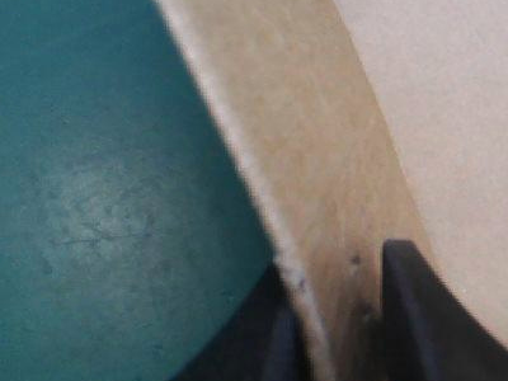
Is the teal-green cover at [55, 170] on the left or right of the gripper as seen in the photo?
That's left.

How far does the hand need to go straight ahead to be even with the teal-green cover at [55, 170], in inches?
Still 3.0 inches.

